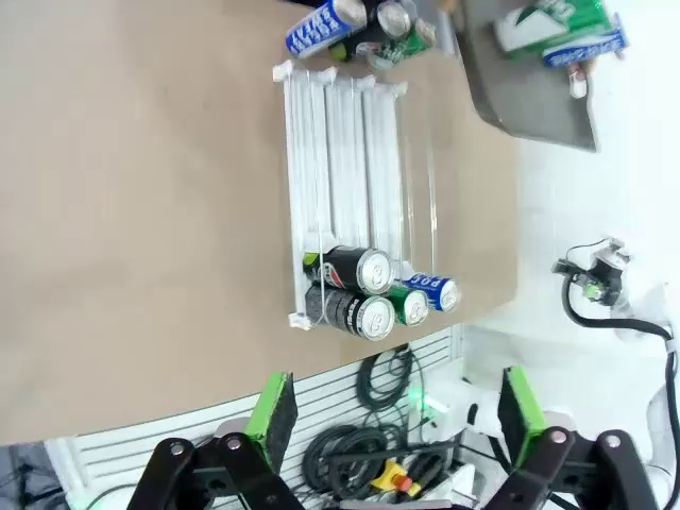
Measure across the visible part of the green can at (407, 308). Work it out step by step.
Actual size ≈ 5.0 cm
Endpoints: (407, 288), (407, 325)
Apparent size = 325 − 288 = 37 px
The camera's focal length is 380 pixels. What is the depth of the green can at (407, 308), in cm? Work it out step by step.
Depth = focal length × actual size / apparent size = 380 × 5.0 / 37 = 51.4 cm
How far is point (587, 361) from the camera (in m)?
1.540
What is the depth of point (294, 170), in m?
0.538
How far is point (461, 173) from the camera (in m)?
0.788
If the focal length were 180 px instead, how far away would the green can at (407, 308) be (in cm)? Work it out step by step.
Depth = focal length × actual size / apparent size = 180 × 5.0 / 37 = 24.3 cm
